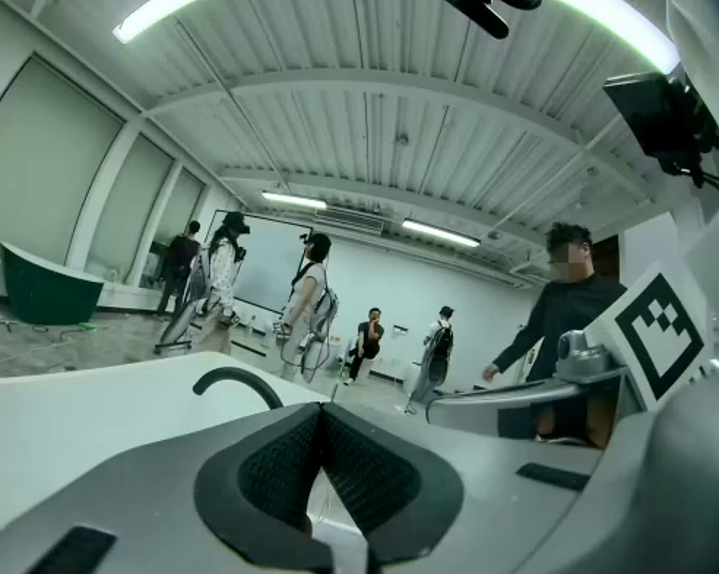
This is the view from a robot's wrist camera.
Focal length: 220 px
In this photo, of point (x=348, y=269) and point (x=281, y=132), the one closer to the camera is point (x=281, y=132).
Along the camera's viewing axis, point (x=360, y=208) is 5.27 metres out.
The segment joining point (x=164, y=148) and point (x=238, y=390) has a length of 4.95 metres.
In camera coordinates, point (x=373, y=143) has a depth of 3.24 metres.
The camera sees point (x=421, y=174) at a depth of 3.75 metres.
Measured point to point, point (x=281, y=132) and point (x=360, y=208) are 2.55 metres apart.
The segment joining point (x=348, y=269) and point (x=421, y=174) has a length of 3.17 metres.
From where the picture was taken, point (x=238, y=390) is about 1.29 metres away.
